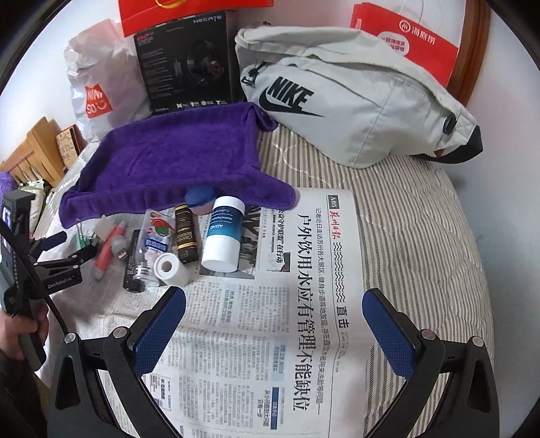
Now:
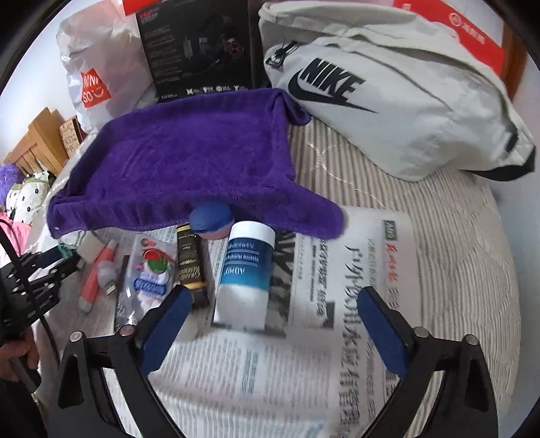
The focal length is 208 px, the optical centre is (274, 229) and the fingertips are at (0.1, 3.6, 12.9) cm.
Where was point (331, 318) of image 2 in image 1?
[288, 264]
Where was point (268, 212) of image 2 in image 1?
[240, 193]
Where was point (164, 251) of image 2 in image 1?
[167, 221]
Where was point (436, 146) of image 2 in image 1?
[372, 136]
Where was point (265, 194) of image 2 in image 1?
[238, 179]
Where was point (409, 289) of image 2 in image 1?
[352, 243]
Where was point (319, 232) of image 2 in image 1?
[278, 205]
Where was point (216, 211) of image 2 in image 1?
[204, 190]
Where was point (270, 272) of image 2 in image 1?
[241, 233]
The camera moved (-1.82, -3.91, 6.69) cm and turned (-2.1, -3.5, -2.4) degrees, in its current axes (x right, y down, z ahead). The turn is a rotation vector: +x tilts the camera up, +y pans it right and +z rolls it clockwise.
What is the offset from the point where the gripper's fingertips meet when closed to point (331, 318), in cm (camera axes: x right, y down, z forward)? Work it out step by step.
Same point in image 1: (288, 264)
Lens distortion: too large to triangulate
Depth by eye ≈ 14.4 cm
Right of the camera ≈ 4.4 cm
Down from the camera ≈ 6.8 cm
Offset = (right, down, depth) − fingertips = (4.4, 6.8, 14.4) − (0.1, 3.6, 12.9) = (4.3, 3.2, 1.5) cm
Between the fingers? no
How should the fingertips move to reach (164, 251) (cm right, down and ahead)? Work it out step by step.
Same point in image 1: (167, 221)
Lens distortion: too large to triangulate
Depth by eye ≈ 15.1 cm
Right of the camera ≈ -8.9 cm
Down from the camera ≈ 1.8 cm
Offset = (right, down, depth) − fingertips = (-8.9, 1.8, 15.1) − (0.1, 3.6, 12.9) = (-9.0, -1.8, 2.2) cm
Between the fingers? no
